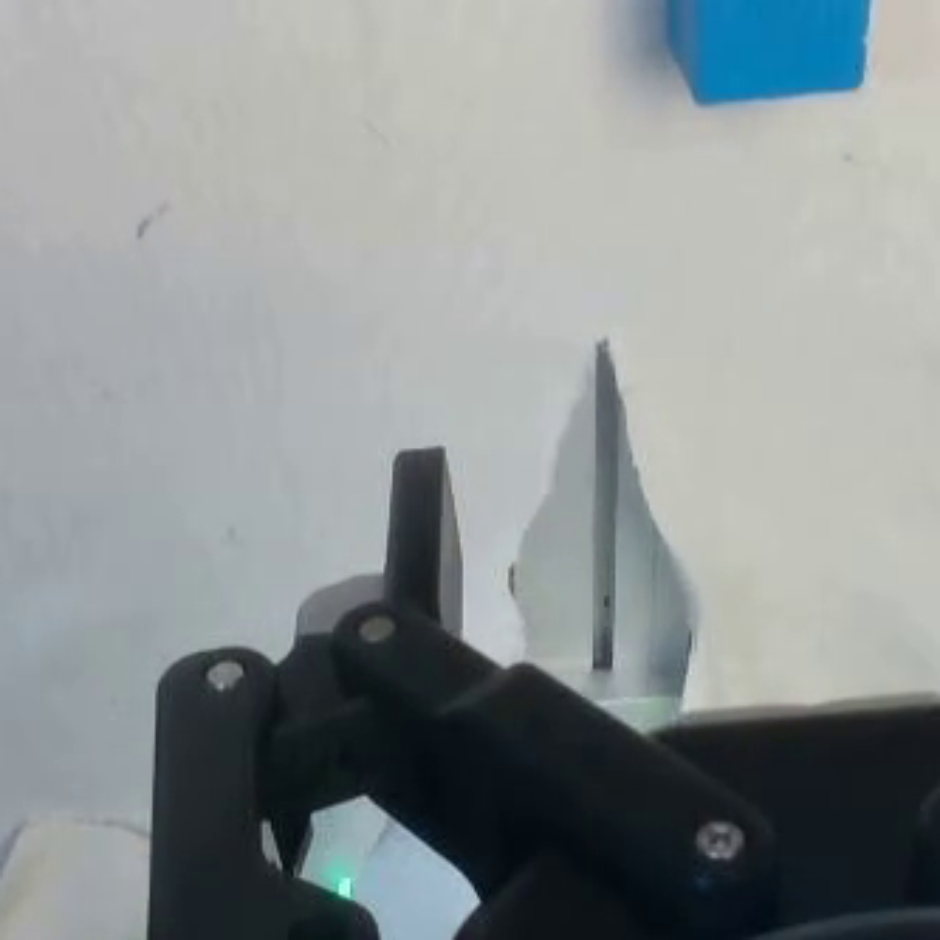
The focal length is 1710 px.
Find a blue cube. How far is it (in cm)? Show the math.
Position in the image: (740, 46)
Edge pixels: (673, 50), (865, 50)
Apparent size = 865 - 673 = 192 px
True size: about 5.6 cm
Distance from the camera = focal length * true size / apparent size = 1710 * 5.6 / 192 = 49.9 cm
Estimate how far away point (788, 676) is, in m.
0.71
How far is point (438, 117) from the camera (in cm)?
53.8
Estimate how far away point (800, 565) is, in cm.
67.5
